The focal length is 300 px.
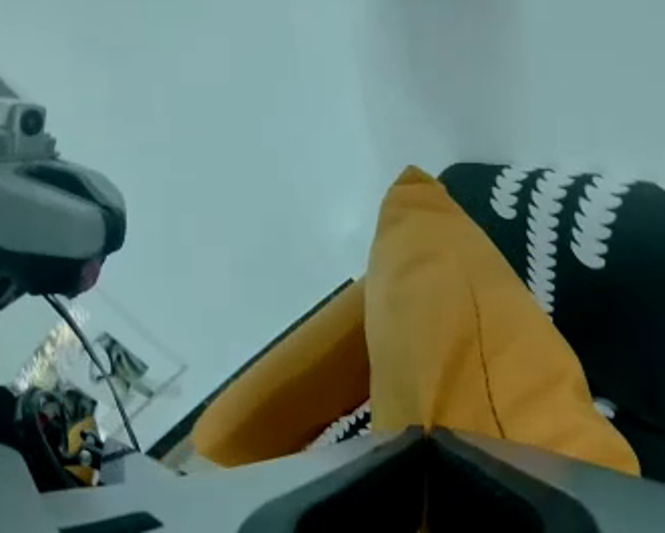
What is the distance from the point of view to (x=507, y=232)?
0.36 meters

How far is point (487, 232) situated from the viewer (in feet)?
1.31

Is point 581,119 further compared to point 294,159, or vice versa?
point 294,159

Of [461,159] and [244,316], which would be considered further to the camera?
[244,316]

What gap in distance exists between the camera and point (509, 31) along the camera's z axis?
260mm

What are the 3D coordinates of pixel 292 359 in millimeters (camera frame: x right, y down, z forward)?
(-73, 158, 528)

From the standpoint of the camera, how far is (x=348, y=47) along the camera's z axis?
54.3 centimetres

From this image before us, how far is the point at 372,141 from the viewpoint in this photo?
0.67 m

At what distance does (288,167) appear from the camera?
1.09m

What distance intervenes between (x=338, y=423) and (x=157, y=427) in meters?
1.30

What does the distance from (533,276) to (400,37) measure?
425 mm

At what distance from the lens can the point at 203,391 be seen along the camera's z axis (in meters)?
1.41

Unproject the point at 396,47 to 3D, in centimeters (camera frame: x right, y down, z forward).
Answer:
(8.5, -36.3, 43.8)

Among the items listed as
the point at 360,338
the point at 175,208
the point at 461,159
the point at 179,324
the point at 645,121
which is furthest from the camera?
the point at 179,324

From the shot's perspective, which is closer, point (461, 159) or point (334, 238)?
point (461, 159)

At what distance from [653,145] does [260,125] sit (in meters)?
1.05

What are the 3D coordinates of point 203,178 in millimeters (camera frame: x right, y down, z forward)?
(-442, -294, 1035)

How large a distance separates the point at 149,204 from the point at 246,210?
12.99 inches

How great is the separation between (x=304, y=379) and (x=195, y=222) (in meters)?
0.80

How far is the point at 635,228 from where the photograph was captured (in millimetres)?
202

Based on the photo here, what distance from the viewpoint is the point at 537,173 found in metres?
0.32

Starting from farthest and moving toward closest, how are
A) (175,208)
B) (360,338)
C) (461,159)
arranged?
(175,208), (360,338), (461,159)

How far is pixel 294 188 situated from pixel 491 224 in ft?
2.86
